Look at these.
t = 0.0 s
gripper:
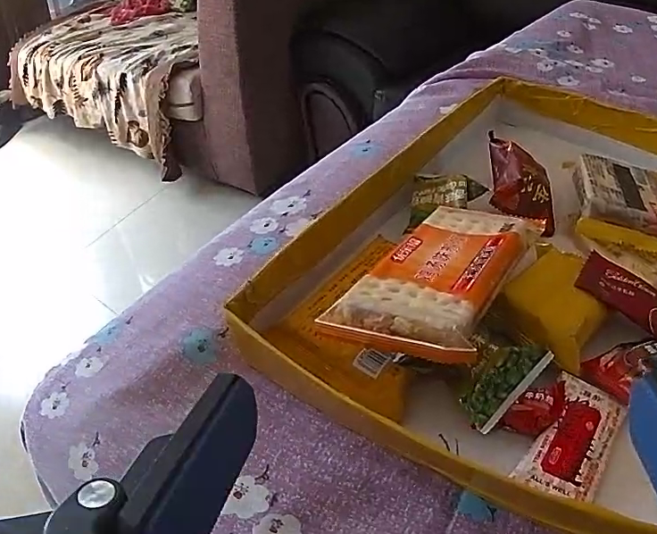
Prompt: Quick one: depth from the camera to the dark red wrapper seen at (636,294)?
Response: approximately 10.2 inches

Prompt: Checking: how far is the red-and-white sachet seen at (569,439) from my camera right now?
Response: approximately 8.6 inches

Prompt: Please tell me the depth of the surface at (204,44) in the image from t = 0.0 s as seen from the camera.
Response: approximately 55.7 inches

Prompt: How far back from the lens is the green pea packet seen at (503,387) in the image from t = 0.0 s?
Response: approximately 9.3 inches

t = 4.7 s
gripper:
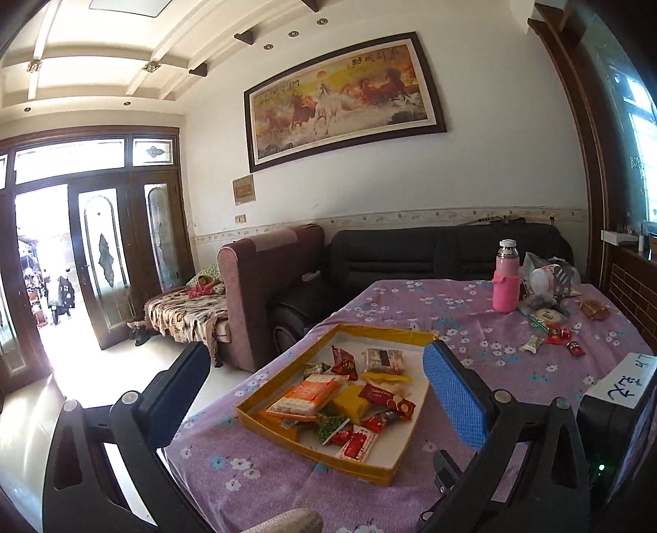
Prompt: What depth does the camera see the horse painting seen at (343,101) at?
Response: approximately 72.7 inches

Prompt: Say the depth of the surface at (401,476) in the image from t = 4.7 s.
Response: approximately 8.2 inches

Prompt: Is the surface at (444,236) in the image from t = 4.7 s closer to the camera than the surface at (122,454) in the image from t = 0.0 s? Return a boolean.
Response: false

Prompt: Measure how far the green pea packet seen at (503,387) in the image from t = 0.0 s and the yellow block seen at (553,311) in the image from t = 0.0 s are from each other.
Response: approximately 1.8 inches

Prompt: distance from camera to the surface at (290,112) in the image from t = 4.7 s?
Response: approximately 83.3 inches

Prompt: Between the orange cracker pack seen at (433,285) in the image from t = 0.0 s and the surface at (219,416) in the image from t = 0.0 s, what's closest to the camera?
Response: the surface at (219,416) in the image from t = 0.0 s

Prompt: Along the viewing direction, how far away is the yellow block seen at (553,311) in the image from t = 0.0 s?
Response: approximately 9.9 inches

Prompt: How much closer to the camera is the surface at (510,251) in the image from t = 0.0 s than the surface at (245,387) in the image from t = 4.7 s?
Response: 5.8 inches

